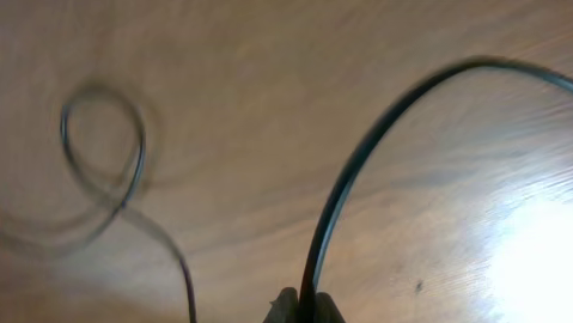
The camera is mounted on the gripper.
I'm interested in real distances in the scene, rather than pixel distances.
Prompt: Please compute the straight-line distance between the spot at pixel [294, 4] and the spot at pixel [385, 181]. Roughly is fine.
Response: 13 centimeters

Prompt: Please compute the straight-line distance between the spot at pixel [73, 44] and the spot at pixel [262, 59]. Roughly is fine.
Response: 13 centimeters

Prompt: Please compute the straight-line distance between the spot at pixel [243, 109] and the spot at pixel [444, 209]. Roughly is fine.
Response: 16 centimeters

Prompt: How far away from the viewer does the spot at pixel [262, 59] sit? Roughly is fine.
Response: 26 centimeters

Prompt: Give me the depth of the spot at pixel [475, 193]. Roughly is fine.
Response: 27 centimeters

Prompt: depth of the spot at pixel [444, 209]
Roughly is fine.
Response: 27 centimeters

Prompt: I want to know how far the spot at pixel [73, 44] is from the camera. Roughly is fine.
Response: 28 centimeters

